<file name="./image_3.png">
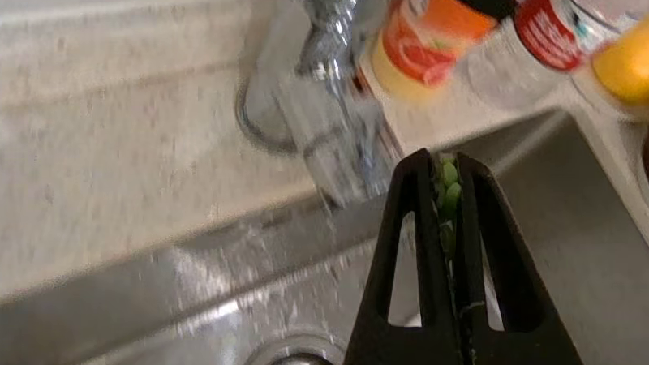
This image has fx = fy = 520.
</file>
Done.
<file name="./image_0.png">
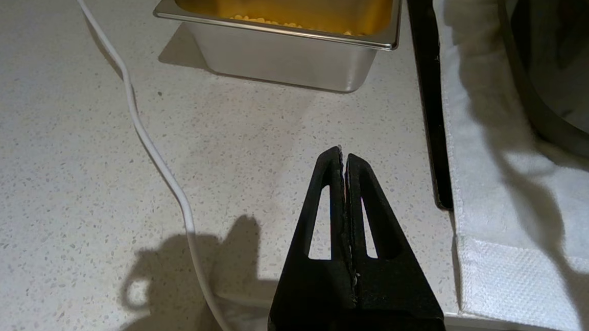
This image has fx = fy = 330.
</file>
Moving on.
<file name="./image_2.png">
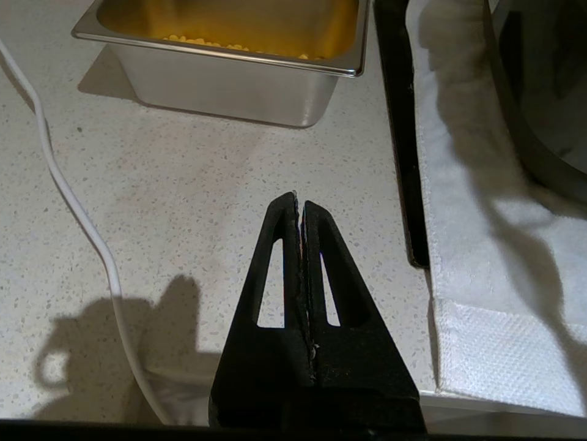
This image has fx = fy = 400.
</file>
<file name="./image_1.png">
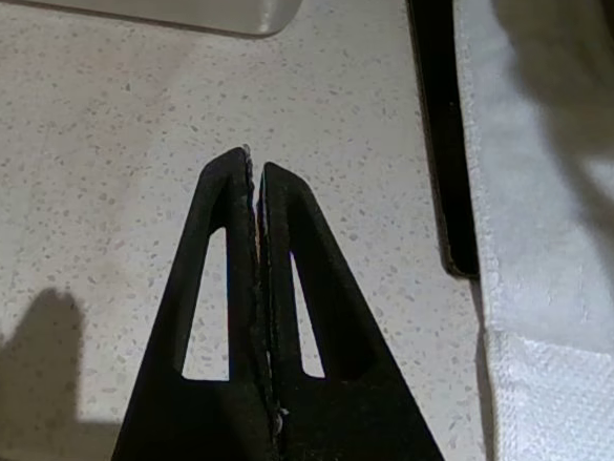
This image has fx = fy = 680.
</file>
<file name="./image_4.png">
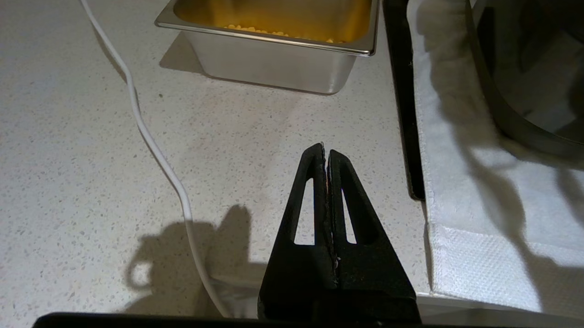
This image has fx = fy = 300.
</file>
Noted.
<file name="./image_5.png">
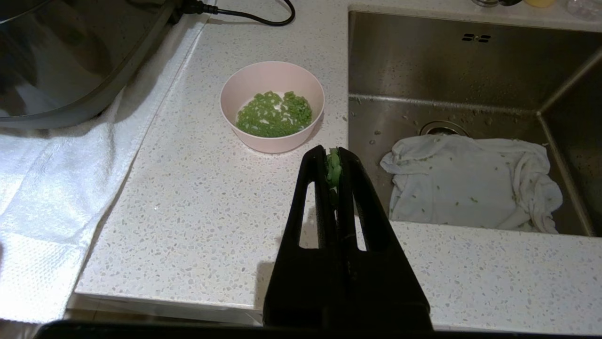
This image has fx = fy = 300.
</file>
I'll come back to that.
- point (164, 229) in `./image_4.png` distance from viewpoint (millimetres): 294
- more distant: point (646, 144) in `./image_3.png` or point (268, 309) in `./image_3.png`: point (268, 309) in `./image_3.png`
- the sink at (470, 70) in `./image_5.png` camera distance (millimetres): 586
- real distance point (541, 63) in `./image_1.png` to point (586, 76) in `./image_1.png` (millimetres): 26
